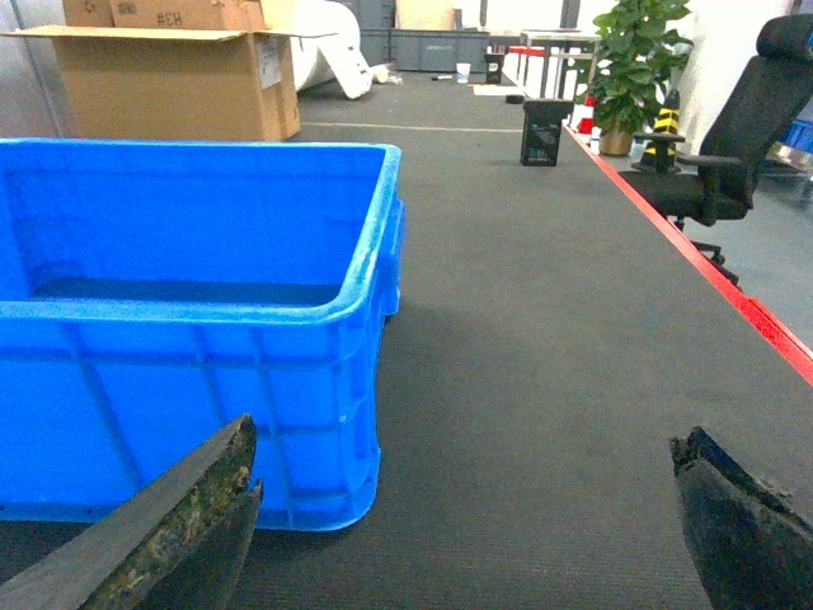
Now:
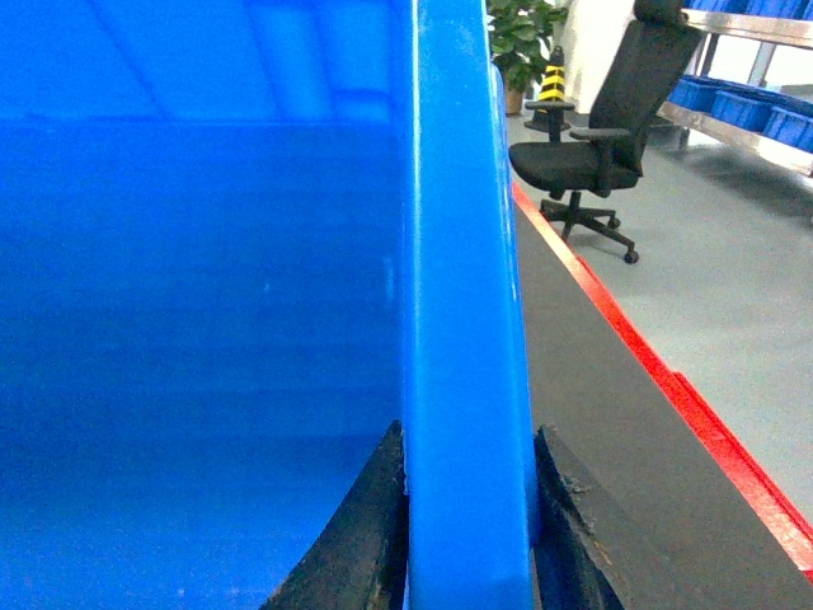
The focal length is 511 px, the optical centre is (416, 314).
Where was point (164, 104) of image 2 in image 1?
out of view
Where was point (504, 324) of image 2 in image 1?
moved
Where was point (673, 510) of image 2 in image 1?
[725, 378]
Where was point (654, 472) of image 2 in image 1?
[711, 354]
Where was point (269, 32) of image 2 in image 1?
out of view
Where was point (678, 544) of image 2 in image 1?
[725, 397]
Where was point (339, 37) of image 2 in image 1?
out of view
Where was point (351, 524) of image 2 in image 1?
on the gripper
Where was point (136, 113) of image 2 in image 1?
out of view
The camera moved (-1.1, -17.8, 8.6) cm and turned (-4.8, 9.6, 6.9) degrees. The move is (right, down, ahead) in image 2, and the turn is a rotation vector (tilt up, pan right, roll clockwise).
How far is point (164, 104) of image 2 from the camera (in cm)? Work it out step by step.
Same point in image 1: out of view, so can't triangulate
Depth by eye ≈ 25.8 cm
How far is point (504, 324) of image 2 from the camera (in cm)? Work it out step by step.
Same point in image 1: it moved, so can't triangulate
Depth by eye ≈ 7.7 cm
